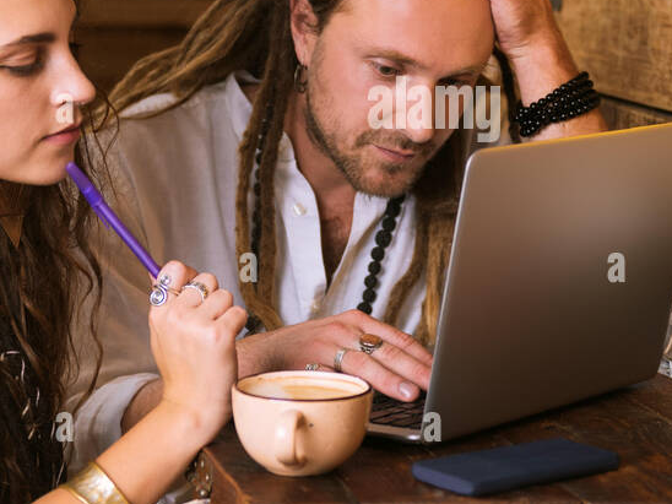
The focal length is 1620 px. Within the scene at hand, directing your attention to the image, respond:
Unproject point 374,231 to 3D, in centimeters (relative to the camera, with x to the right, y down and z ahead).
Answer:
(5, -3, 211)

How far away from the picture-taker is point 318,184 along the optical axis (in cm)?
212

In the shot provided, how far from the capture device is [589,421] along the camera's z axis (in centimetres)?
159

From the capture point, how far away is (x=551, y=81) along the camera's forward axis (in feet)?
6.63

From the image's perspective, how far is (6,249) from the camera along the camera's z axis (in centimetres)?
177

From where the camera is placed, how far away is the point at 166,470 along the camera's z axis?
1510 mm

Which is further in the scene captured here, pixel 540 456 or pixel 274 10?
pixel 274 10

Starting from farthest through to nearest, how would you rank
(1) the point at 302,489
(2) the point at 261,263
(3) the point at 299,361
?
(2) the point at 261,263
(3) the point at 299,361
(1) the point at 302,489

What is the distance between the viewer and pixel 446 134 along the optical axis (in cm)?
199

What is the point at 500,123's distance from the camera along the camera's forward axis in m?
2.27

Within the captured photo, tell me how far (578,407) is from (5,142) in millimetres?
623

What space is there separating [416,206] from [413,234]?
1.5 inches

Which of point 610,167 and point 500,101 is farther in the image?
point 500,101

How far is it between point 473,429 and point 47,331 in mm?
538

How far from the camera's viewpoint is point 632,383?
1705mm

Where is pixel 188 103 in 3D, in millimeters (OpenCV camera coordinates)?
(-193, -195, 2131)

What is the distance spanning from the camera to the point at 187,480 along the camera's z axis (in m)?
1.93

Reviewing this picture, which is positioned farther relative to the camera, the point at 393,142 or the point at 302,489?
the point at 393,142

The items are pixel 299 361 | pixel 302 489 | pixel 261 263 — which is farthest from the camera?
pixel 261 263

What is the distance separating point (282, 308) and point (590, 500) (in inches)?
32.1

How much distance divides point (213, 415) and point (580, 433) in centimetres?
35

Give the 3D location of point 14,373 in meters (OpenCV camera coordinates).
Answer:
(-0.35, 0.13, 1.79)

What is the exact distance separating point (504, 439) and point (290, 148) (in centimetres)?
71
